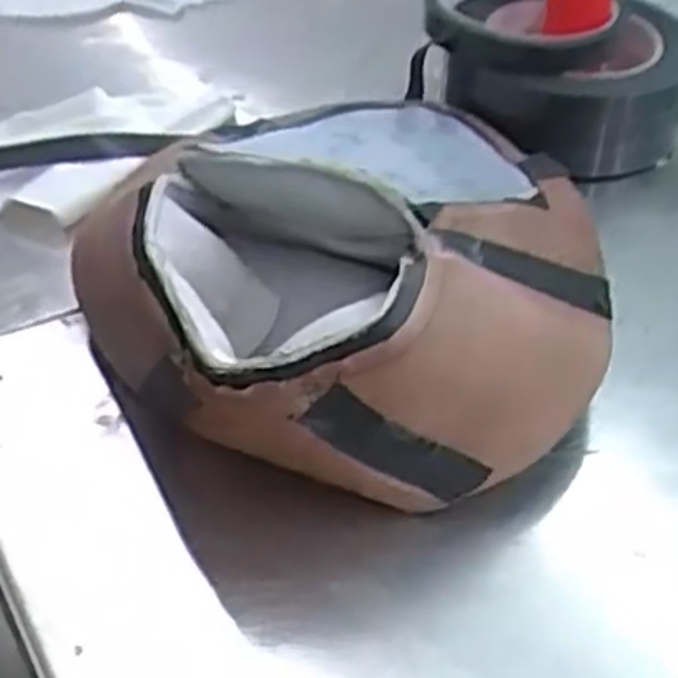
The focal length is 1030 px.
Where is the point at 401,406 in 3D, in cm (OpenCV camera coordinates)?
(1.8, 2.0, 30.1)

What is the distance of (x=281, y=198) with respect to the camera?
36.1cm

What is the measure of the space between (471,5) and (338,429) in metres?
0.328

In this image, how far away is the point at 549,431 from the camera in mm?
335

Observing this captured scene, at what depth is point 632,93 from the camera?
48.2 centimetres

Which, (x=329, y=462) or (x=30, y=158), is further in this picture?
(x=30, y=158)

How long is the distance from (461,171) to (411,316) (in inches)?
7.50

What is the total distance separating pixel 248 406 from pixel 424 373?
52mm

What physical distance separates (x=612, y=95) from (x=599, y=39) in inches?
1.43

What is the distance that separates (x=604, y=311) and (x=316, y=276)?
111 millimetres

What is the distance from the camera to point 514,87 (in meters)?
0.495

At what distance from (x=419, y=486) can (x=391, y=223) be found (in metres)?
0.090

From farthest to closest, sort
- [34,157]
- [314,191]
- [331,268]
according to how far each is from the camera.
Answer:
[34,157] → [331,268] → [314,191]

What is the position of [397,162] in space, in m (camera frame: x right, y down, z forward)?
(0.027, -0.082, 0.483)

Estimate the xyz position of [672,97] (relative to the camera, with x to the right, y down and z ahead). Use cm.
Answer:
(15.4, -11.1, 47.9)

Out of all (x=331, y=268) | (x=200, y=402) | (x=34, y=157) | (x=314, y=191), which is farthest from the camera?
(x=34, y=157)

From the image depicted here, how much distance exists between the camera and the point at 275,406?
11.63 inches

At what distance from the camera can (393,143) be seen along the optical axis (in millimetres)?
494

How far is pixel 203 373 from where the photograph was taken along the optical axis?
293 millimetres

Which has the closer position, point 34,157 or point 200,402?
point 200,402

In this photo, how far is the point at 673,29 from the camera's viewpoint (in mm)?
509

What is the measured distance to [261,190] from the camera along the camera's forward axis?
0.360 metres

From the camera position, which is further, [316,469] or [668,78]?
[668,78]
